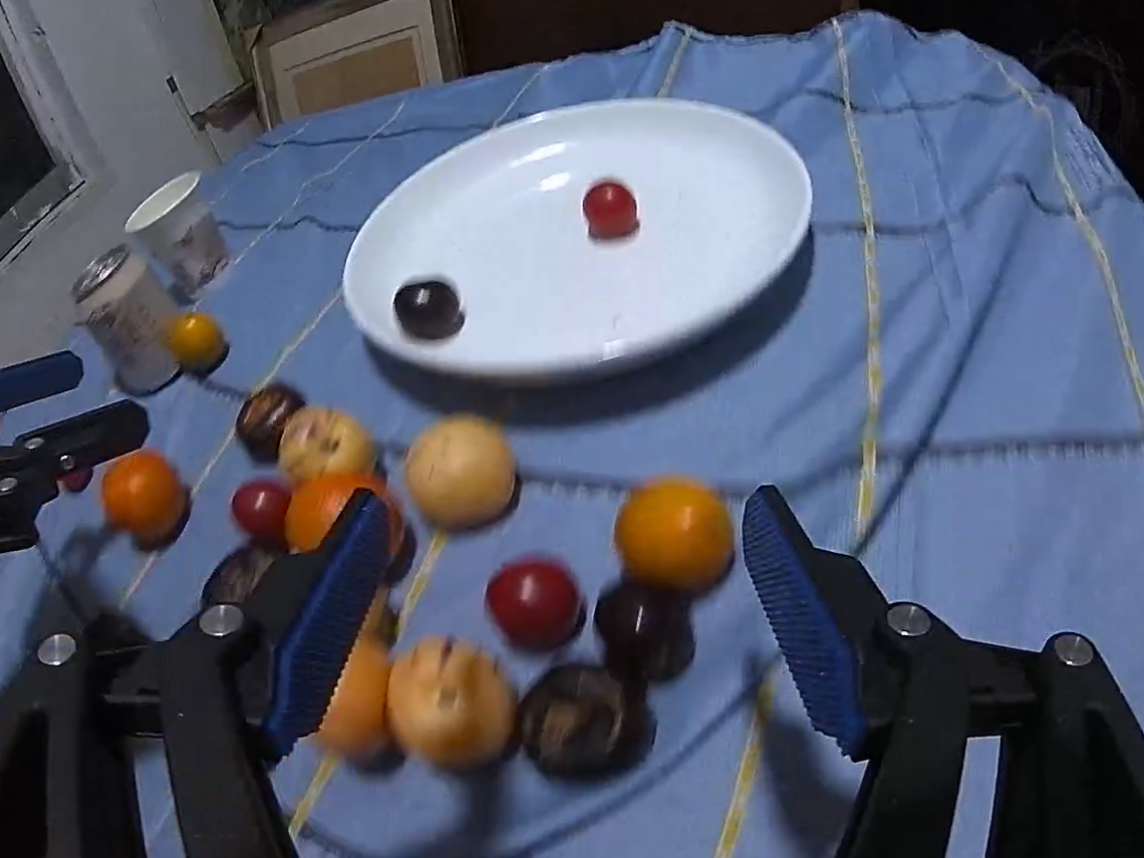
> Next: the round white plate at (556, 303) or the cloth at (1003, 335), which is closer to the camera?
The cloth
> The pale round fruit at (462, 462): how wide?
4.1 cm
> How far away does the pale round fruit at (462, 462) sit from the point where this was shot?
21.9 cm
